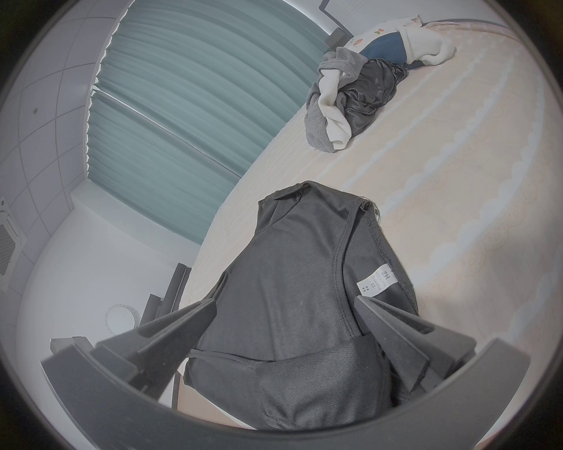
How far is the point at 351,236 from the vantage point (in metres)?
0.16

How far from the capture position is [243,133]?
138.0cm

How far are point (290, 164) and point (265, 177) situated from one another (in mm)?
184

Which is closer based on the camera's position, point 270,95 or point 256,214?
point 256,214

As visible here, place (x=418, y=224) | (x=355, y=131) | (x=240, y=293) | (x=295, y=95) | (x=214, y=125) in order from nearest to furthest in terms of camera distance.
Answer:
(x=418, y=224), (x=355, y=131), (x=240, y=293), (x=295, y=95), (x=214, y=125)

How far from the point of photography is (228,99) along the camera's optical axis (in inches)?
44.70

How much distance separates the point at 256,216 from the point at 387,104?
429mm

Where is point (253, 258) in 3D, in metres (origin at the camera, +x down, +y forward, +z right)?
(0.070, 0.312, -0.057)

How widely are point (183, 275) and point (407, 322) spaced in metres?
2.70

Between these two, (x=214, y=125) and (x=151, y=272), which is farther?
(x=151, y=272)

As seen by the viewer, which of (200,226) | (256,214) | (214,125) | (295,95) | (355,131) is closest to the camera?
(355,131)

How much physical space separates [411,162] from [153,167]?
232.0cm

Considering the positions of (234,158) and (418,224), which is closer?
(418,224)

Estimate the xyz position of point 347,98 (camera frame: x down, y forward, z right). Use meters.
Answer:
(-0.233, 0.217, 0.123)

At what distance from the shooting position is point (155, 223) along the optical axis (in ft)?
6.91

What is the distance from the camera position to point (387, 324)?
5.4 cm

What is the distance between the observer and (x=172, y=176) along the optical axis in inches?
64.74

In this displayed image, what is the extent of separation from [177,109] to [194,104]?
0.20 metres

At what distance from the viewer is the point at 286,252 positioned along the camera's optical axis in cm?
23.2

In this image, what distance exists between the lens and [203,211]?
2.07 meters

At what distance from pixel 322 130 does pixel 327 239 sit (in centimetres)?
21.7

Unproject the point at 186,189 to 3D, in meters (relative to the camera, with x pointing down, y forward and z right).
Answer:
(-0.462, 1.800, -1.254)

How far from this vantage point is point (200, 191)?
6.037 feet
